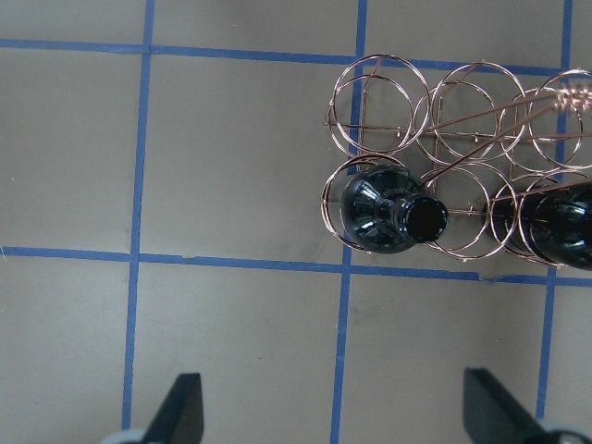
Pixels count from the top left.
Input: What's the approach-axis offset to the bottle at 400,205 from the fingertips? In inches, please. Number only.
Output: 3.7
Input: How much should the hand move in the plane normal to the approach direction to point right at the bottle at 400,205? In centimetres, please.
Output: right by 4.7, up by 6.0
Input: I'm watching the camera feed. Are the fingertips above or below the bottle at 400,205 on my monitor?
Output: below
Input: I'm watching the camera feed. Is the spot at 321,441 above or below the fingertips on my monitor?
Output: below
